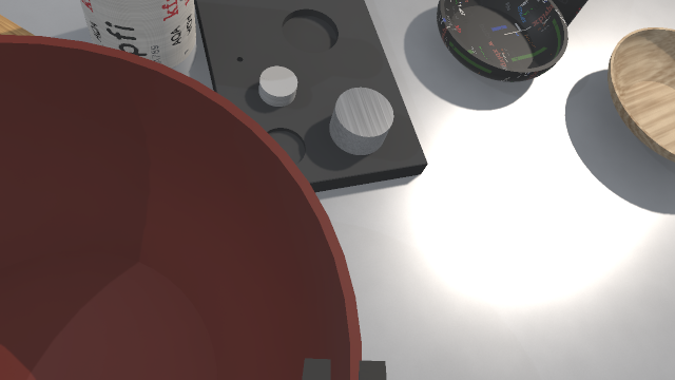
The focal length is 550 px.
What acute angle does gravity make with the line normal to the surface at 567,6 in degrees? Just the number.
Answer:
90
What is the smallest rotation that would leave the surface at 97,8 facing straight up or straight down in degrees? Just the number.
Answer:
90
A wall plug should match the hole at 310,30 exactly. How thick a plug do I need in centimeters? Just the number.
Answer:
4
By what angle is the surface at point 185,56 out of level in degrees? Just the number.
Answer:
89
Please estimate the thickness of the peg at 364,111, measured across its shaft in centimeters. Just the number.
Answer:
4
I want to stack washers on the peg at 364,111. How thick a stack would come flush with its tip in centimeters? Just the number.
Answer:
2
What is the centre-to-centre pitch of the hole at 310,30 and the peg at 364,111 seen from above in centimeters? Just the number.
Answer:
9
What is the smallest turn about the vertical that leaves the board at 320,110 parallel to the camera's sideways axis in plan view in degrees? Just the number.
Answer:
74
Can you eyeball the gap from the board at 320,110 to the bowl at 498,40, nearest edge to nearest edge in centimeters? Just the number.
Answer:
5
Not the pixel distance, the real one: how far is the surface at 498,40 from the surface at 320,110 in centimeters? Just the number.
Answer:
17
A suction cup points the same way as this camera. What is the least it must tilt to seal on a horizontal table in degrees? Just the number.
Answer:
29
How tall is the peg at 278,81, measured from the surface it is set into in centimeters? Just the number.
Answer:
1
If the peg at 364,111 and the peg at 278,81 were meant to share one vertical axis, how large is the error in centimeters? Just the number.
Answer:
6
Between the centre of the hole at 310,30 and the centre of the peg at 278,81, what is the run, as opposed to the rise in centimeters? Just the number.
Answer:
6
